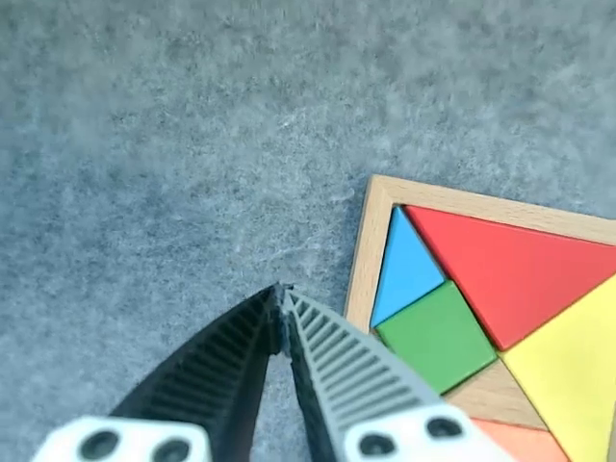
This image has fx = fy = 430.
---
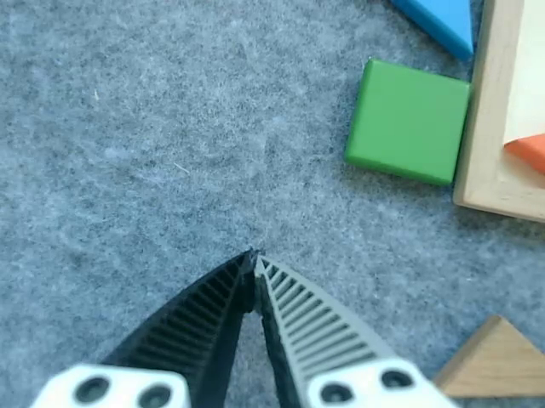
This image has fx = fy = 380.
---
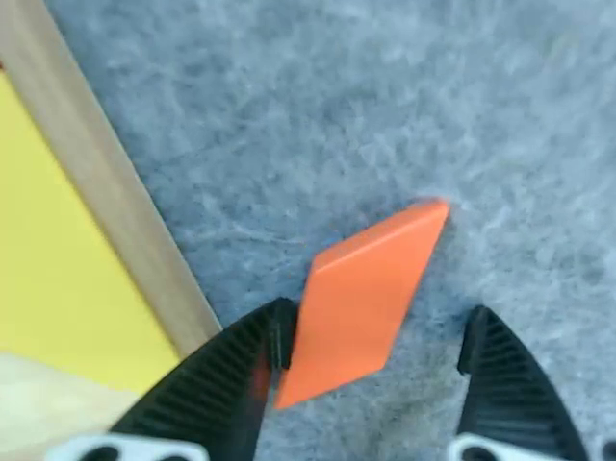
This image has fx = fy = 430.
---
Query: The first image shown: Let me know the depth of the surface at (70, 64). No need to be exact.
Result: 175 mm
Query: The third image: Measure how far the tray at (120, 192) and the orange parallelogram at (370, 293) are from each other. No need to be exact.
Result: 60 mm
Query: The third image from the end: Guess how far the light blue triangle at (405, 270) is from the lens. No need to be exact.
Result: 169 mm
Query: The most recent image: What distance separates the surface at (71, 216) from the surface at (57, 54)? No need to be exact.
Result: 34 mm
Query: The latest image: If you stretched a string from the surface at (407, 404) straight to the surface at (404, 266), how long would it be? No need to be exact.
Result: 54 mm
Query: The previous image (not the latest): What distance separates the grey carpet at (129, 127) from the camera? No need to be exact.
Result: 136 mm
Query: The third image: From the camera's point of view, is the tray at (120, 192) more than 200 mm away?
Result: no
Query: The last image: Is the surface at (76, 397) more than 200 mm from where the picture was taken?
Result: no
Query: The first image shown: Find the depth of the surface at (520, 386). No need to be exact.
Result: 169 mm
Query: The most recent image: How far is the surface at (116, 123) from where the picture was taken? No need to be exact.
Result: 96 mm
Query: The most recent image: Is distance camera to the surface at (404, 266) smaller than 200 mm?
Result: yes
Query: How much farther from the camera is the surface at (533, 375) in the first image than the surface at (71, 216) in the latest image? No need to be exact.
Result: 72 mm
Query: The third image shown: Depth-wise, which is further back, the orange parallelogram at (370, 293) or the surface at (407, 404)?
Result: the surface at (407, 404)
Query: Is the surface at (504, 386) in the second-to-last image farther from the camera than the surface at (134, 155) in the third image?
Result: yes
